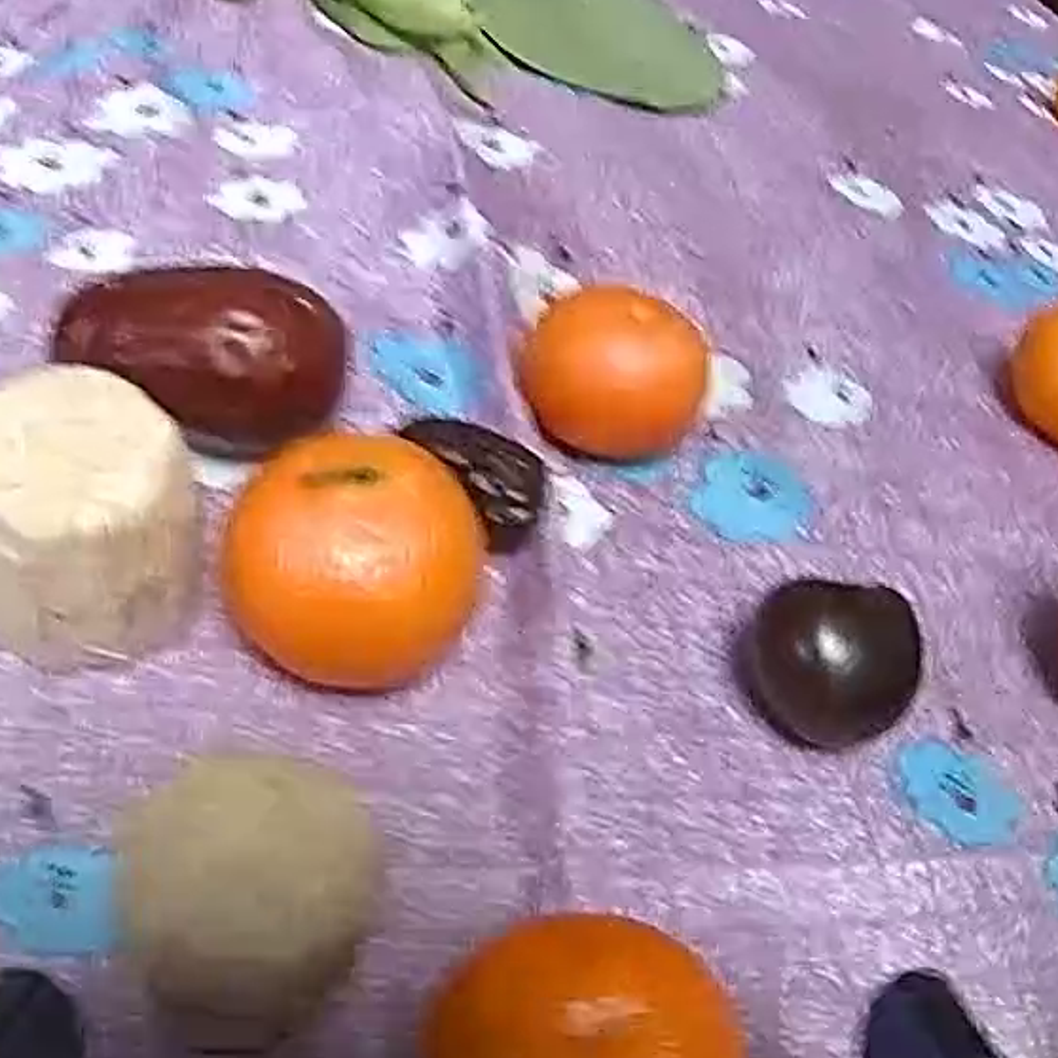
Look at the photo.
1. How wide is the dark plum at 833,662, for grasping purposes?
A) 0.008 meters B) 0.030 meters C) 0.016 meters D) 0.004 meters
B
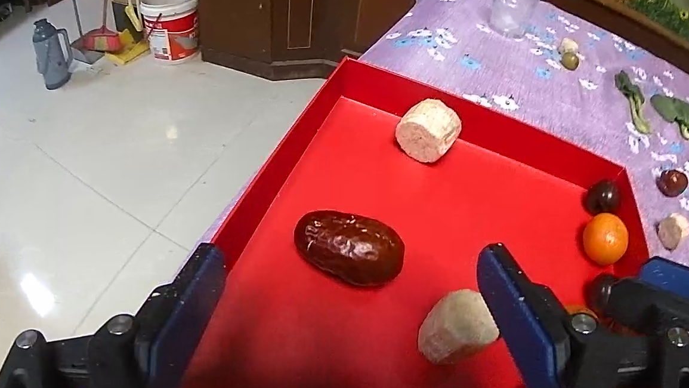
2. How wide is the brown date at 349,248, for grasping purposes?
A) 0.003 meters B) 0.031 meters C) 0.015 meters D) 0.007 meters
B
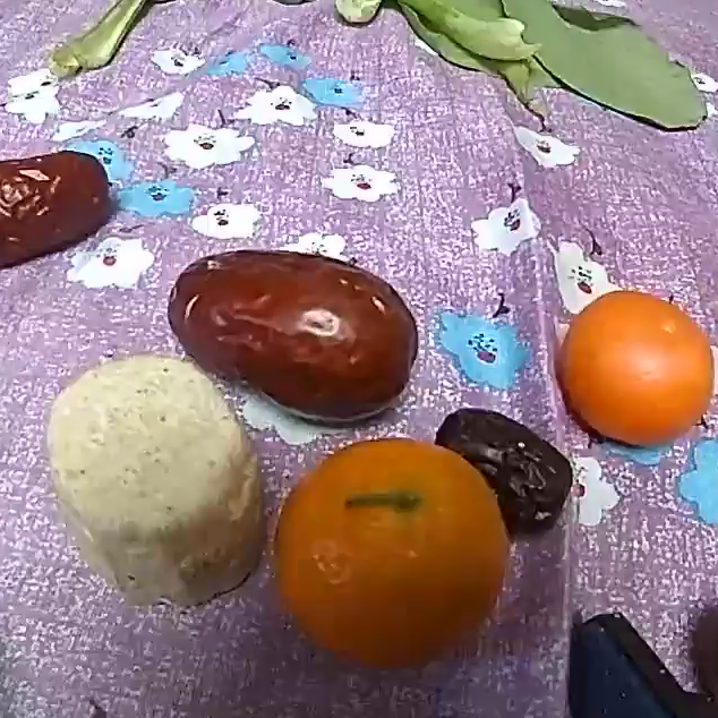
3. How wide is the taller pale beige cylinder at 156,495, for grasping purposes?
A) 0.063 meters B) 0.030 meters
B
